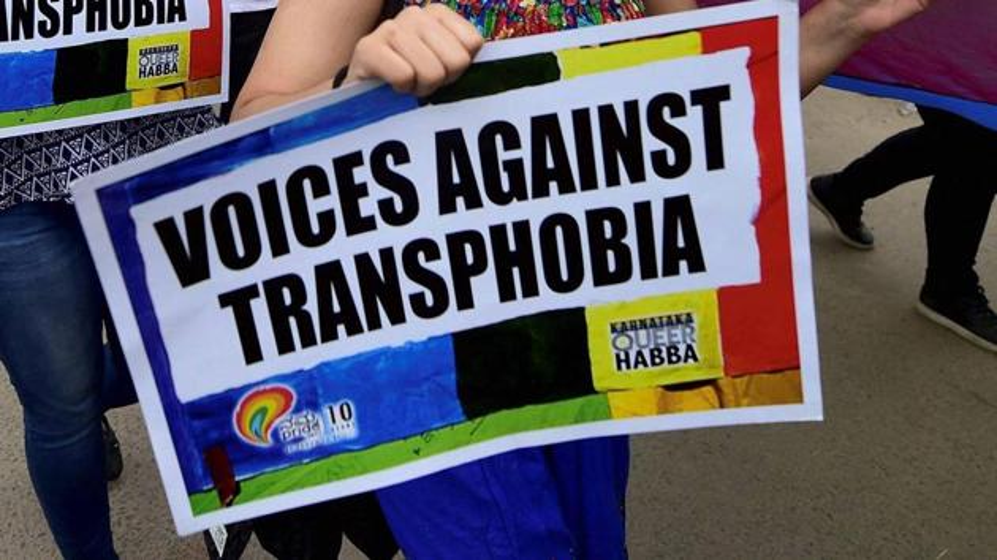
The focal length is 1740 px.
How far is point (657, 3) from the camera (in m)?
1.657
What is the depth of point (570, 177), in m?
1.479
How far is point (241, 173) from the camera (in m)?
1.440
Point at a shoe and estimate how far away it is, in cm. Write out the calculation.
Position in the image: (839, 212)
Edge pixels: (811, 179), (869, 249)
Size in pixels = √((869 − 811)² + (249 − 179)²) = 91 px
Actual size ≈ 18.0 cm
Distance from the camera = focal length × actual size ÷ size in pixels = 1740 × 18.0 ÷ 91 = 344.2 cm
